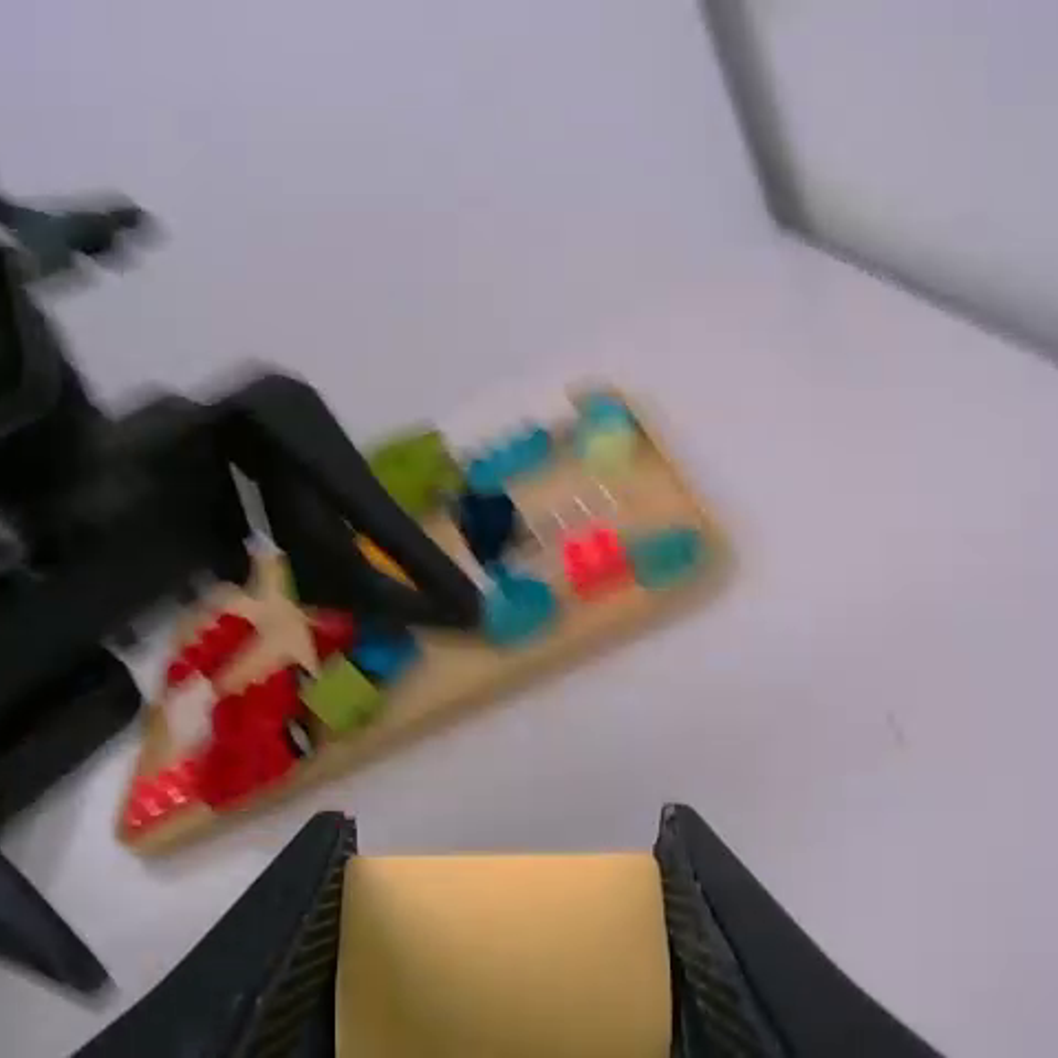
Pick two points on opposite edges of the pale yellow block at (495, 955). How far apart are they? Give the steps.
True size: about 3.1 cm
Endpoints: (340, 955), (666, 955)
Size in the image = 666 - 340 = 326 px
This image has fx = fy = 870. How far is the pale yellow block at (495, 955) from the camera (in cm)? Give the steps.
Depth = focal length * true size / size in the image = 870 * 3.1 / 326 = 8.3 cm
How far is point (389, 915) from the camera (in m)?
0.084
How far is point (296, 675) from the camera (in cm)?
49.6
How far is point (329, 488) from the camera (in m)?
0.197
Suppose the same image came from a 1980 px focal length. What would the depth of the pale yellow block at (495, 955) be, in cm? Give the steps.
Depth = focal length * true size / size in the image = 1980 * 3.1 / 326 = 18.8 cm
